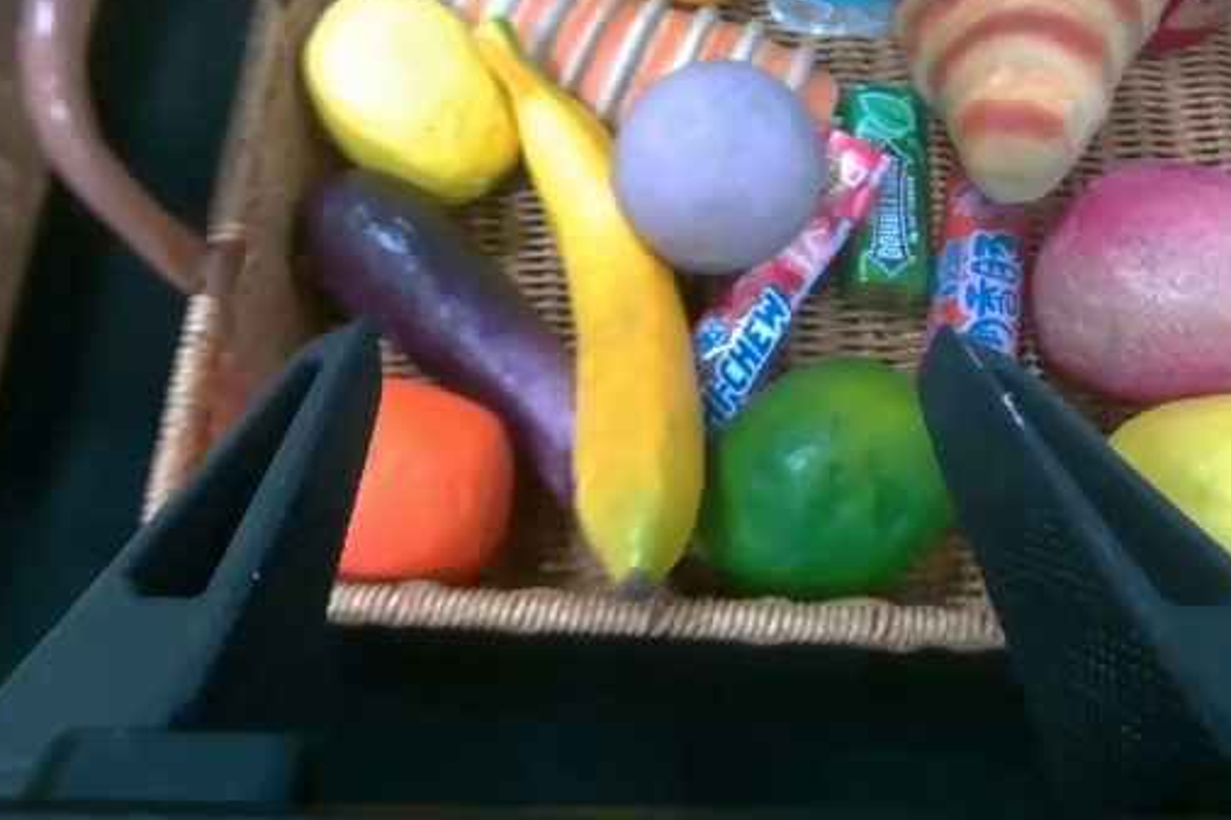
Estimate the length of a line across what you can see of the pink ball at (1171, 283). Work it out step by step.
Physical size ≈ 6.8 cm
Edge pixels: (1171, 164), (1171, 397)
Size in the image = 397 − 164 = 233 px
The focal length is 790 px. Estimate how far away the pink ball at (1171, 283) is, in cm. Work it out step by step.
Depth = focal length × physical size ÷ size in the image = 790 × 6.8 ÷ 233 = 23.1 cm
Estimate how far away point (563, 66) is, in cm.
27.6
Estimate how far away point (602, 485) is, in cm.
19.2
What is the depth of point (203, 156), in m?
0.318
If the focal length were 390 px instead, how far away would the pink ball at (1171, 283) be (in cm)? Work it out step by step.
Depth = focal length × physical size ÷ size in the image = 390 × 6.8 ÷ 233 = 11.4 cm
